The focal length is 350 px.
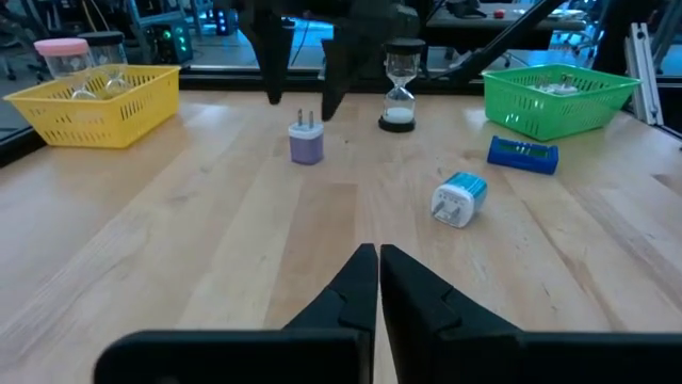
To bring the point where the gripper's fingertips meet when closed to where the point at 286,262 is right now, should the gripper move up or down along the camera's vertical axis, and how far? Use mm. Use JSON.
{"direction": "down", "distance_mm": 25}

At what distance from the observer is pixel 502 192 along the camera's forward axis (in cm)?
30.0

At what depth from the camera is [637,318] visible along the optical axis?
0.189m

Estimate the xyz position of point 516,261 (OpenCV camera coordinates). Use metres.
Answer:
(0.114, 0.044, 0.228)

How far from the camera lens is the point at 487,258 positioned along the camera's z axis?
0.231 m

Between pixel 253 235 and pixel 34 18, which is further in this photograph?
pixel 34 18

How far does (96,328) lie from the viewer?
0.603 ft

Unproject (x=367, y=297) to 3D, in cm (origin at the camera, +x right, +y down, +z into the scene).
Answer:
(0.5, 2.1, 7.1)

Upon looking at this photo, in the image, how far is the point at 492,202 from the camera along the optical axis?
287mm

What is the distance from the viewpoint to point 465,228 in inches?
10.14

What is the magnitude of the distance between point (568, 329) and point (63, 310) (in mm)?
280

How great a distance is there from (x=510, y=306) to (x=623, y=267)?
0.093 m

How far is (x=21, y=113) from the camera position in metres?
0.347

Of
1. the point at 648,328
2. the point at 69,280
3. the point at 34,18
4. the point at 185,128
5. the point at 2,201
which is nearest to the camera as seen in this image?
the point at 648,328

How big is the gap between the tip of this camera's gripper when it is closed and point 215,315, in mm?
125

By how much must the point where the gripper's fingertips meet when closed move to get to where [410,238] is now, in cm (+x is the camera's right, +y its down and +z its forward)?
(3.8, 1.2, 13.8)

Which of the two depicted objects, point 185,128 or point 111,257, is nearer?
point 111,257

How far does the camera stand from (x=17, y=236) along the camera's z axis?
0.811 ft

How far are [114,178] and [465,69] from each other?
0.488 meters

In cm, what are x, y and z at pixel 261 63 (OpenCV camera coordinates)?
(-7.5, -12.1, 31.4)

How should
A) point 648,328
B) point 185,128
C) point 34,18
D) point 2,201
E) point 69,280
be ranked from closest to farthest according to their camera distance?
point 648,328
point 69,280
point 2,201
point 185,128
point 34,18

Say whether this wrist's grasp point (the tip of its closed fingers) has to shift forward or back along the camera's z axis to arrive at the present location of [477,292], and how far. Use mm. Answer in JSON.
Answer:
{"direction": "forward", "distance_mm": 96}

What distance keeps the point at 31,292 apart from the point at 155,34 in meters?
4.442

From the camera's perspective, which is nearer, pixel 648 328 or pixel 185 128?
pixel 648 328

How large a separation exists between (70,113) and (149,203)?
158mm

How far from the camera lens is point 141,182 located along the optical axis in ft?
1.026

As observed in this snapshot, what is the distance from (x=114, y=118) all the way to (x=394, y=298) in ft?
1.233
